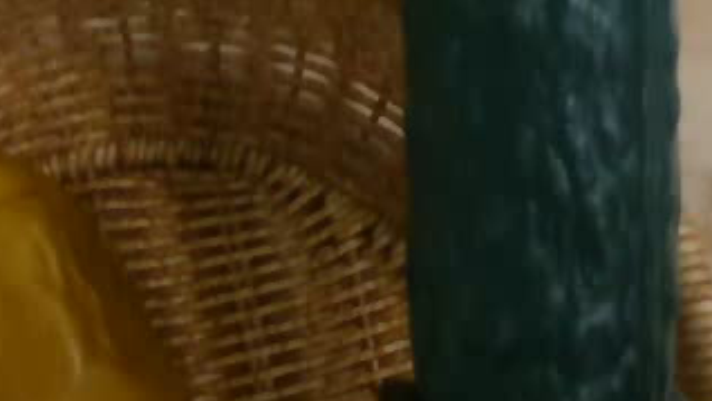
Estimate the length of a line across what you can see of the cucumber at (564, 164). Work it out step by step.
Actual size ≈ 2.9 cm
Edge pixels: (410, 172), (674, 159)
Size in pixels = sqrt((674 - 410)^2 + (172 - 159)^2) = 264 px
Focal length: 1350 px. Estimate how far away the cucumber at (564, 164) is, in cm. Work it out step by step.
Distance from the camera = focal length * actual size / size in pixels = 1350 * 2.9 / 264 = 14.8 cm
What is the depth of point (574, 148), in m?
0.14
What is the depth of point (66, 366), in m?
0.28
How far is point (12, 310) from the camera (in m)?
0.28
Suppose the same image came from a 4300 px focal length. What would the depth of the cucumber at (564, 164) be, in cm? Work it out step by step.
Distance from the camera = focal length * actual size / size in pixels = 4300 * 2.9 / 264 = 47.2 cm
